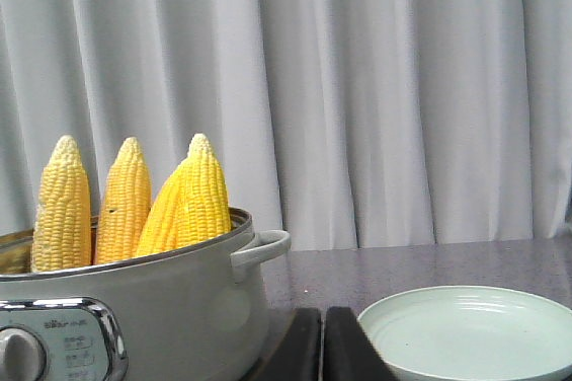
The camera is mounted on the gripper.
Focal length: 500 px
In this image, the closer of the pot at column 117, row 347 and the cream plate at column 453, row 340 to the gripper's fingertips is the pot.
With the corn at column 127, row 199 as the reference, the cream plate at column 453, row 340 lies to the right in the picture.
Considering only the image's vertical axis, the way the pot at column 117, row 347 lies from the corn at column 127, row 199 is down.
Compared with the corn at column 127, row 199, the pot at column 117, row 347 is, in distance from the camera, closer.
